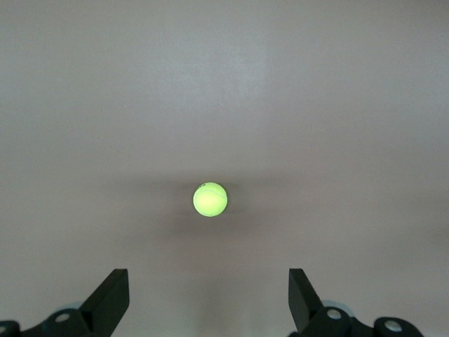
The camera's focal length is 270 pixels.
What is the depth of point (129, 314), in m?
0.607
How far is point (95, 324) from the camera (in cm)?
11.6
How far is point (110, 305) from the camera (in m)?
0.128
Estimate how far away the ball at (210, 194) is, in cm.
50.8
